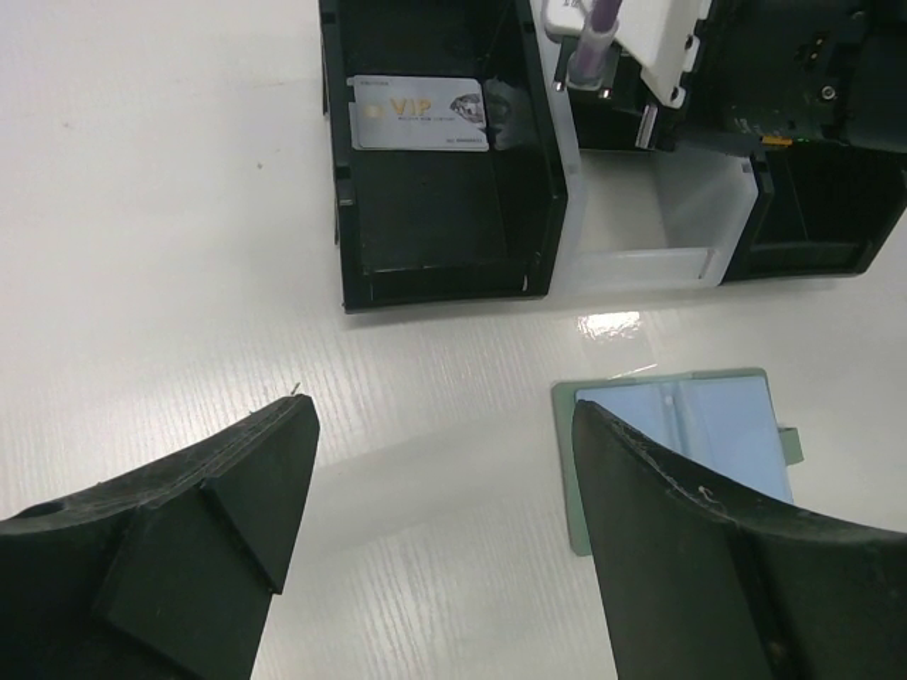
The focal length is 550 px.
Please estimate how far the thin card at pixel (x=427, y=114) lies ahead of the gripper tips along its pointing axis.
28.1 centimetres in the pointing direction.
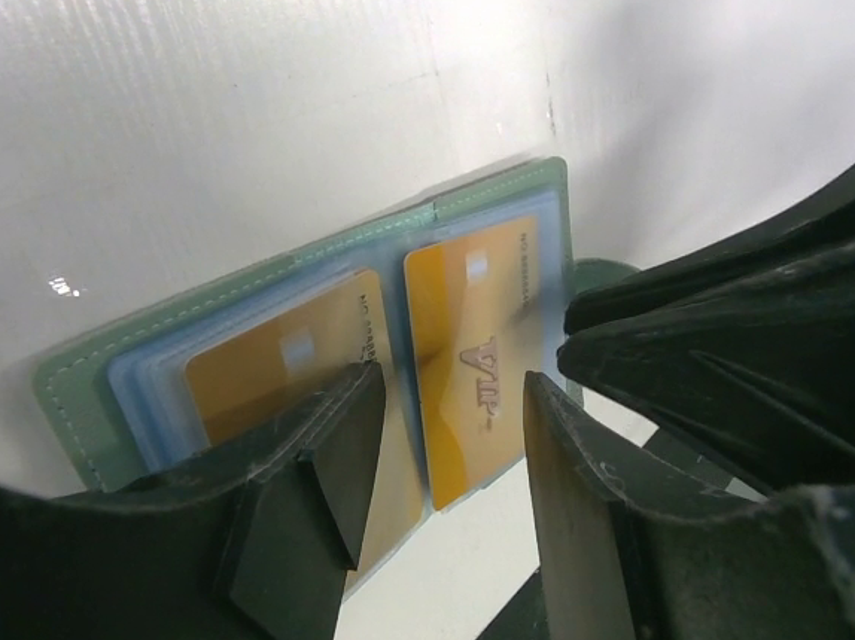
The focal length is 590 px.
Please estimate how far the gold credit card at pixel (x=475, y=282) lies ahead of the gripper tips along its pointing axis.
4.0 centimetres in the pointing direction.
